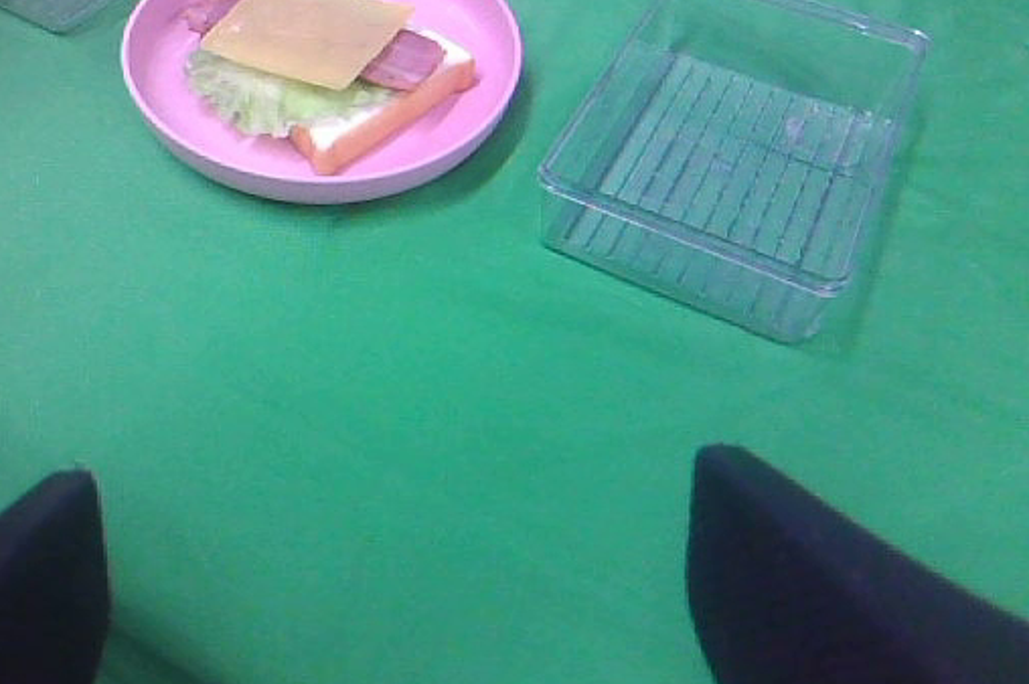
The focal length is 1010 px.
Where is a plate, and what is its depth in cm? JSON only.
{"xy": [456, 3], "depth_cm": 57.0}
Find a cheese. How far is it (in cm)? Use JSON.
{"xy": [304, 29], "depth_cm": 52.4}
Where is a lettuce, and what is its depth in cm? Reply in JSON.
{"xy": [258, 104], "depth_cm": 50.0}
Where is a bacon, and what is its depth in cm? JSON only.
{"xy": [412, 57], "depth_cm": 51.3}
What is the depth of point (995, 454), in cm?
40.3
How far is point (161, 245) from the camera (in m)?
0.468
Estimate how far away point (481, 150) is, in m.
0.513
